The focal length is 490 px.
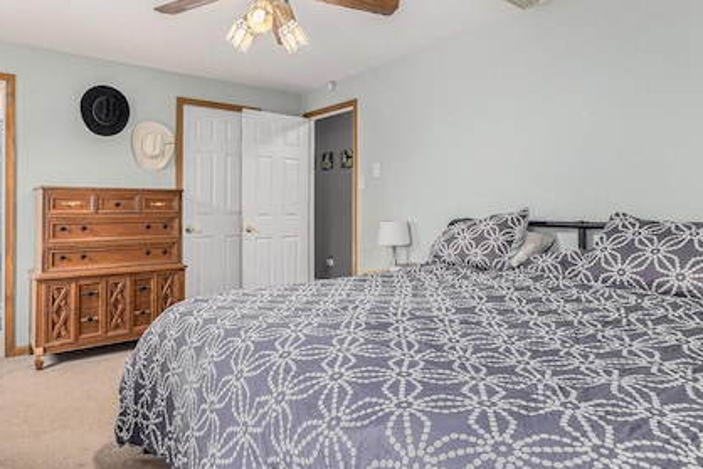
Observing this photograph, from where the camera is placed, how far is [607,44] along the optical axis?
276 cm

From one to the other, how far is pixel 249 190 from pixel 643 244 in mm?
3448

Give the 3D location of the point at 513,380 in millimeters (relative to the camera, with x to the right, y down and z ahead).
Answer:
(375, 337, 1157)

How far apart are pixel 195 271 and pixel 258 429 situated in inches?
139

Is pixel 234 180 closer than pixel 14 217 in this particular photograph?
No

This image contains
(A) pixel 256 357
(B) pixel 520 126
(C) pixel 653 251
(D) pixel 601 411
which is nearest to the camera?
(D) pixel 601 411

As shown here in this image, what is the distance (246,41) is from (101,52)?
231 cm

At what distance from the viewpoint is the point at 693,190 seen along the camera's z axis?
8.08ft

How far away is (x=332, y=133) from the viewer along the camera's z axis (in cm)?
547

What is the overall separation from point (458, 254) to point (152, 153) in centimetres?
287

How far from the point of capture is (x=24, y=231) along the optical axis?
3739mm

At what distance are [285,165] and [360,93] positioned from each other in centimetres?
111

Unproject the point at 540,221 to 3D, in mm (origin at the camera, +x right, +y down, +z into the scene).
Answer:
(1183, -92, 3084)

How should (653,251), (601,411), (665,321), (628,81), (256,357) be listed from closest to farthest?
(601,411) → (256,357) → (665,321) → (653,251) → (628,81)

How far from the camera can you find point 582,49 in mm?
2875

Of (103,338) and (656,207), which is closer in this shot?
(656,207)

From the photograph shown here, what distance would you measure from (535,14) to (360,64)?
158 centimetres

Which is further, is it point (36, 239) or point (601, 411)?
point (36, 239)

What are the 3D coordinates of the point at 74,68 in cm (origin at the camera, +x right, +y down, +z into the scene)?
(-228, -137, 387)

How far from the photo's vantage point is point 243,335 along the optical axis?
1580 mm

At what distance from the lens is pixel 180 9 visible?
2.37 m

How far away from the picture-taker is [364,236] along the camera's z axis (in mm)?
4456

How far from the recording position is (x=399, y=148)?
4.08 meters
